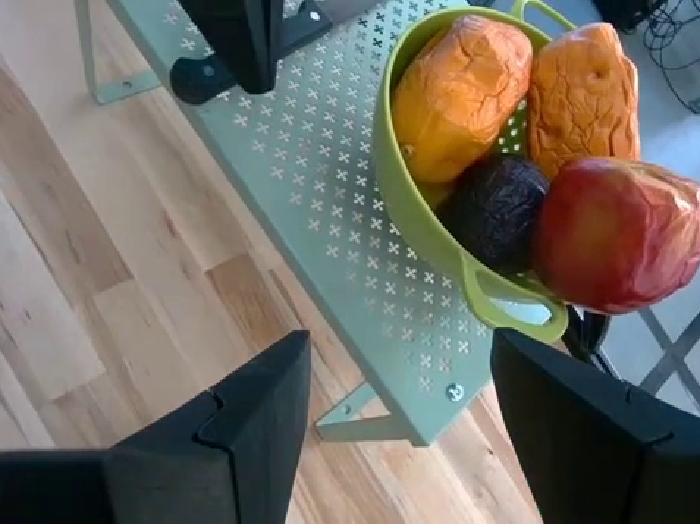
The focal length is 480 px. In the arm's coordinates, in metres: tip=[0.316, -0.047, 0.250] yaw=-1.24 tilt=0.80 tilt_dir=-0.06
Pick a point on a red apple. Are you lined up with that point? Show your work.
Red apple: at (621, 234)
Going straight down, the gripper lands at: (243, 413)
Error right in the image ≈ 0.088 m
Error up in the image ≈ 0.047 m
Image right, in the arm's axes = (cos(yaw), sin(yaw)) = (cos(-1.24), sin(-1.24)) = (0.325, -0.946)
Image up, in the arm's axes = (-sin(yaw), cos(yaw)) = (0.946, 0.325)
Move = error right × image right + error up × image up = 0.088 × (0.325, -0.946) + 0.047 × (0.946, 0.325) = (0.073, -0.068) m
Goal = tip + move = (0.316, -0.047) + (0.073, -0.068) = (0.389, -0.115) m
Distance to move = √(0.073² + (-0.068)²) = 0.100 m
Lined up (within 0.02 m)? 0.100 ≥ 0.02, so no
